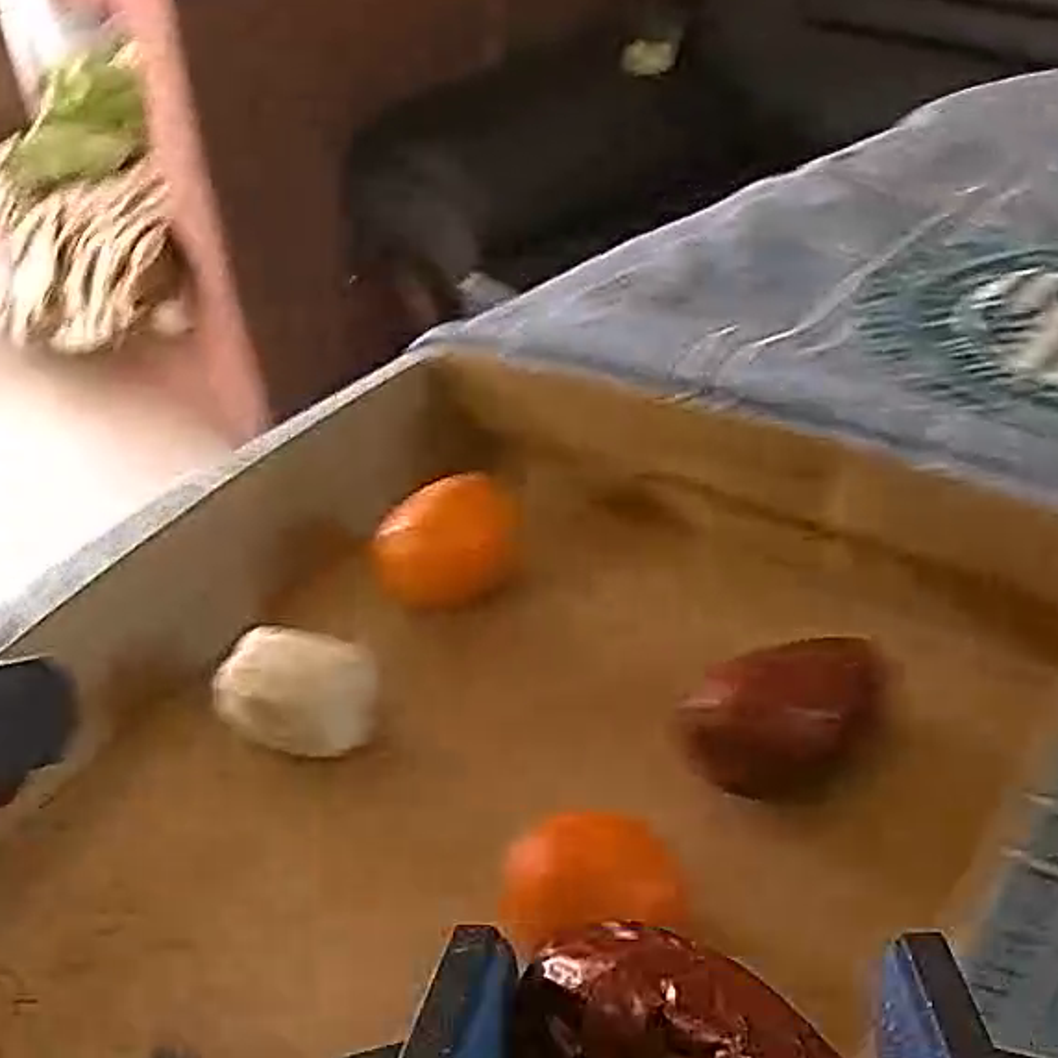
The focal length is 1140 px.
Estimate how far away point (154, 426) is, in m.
1.862
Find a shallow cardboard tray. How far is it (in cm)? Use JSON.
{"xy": [104, 986], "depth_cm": 20.6}
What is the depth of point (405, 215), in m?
1.354
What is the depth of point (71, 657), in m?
0.247
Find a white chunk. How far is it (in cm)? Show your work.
Pixel: (298, 694)
Edges: (284, 754), (308, 632)
Span in pixels = √((308 − 284)² + (754 − 632)²) = 124 px
Real span ≈ 2.7 cm
Distance = focal length × real span ÷ span in pixels = 1140 × 2.7 ÷ 124 = 24.8 cm
